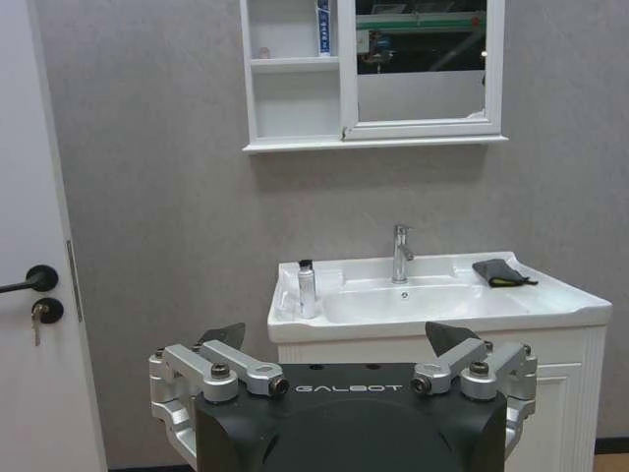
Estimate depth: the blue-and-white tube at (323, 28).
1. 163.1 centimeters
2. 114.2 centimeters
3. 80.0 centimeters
2
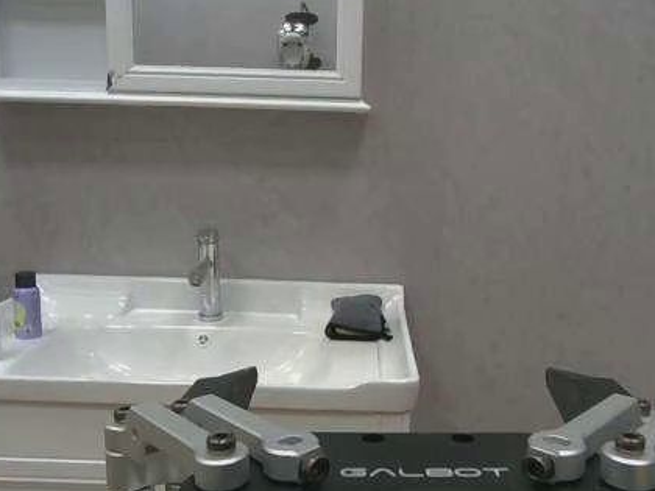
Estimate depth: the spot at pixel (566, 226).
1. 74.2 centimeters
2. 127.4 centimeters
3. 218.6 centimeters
2
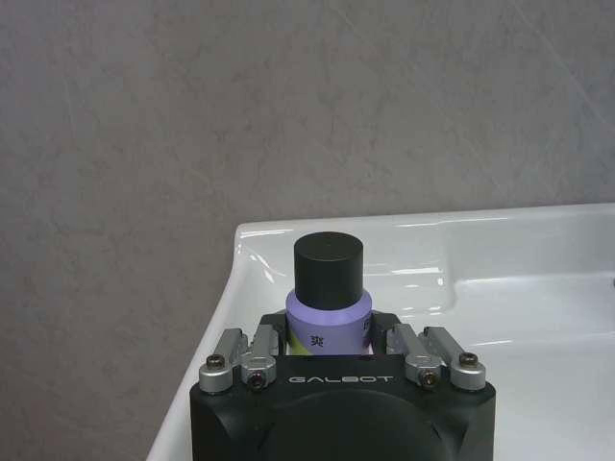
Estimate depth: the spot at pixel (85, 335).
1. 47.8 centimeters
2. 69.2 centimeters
1
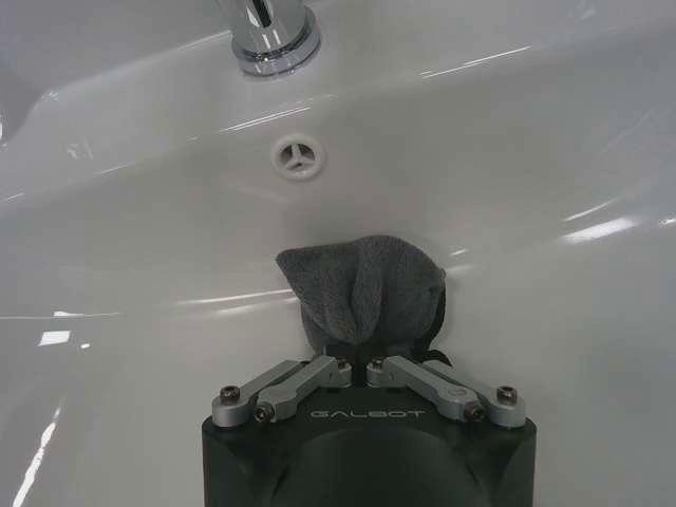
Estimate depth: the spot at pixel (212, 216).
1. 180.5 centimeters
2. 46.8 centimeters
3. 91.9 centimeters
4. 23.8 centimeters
4
